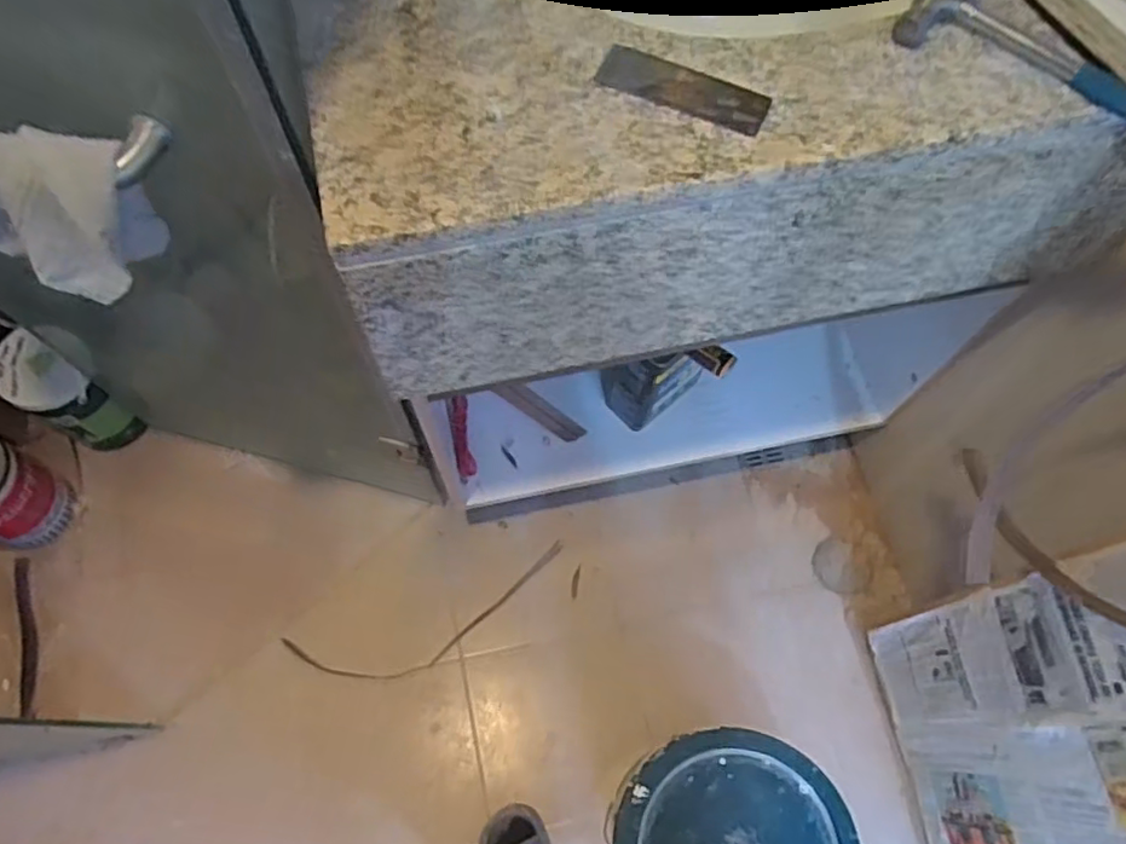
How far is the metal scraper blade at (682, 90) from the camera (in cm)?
56.8
